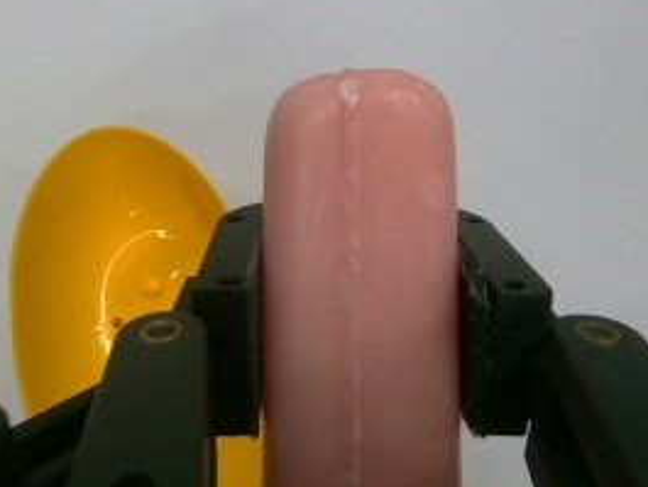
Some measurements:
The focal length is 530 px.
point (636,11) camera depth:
25.8 cm
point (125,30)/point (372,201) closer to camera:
Point (372,201)
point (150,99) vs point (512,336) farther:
Point (150,99)
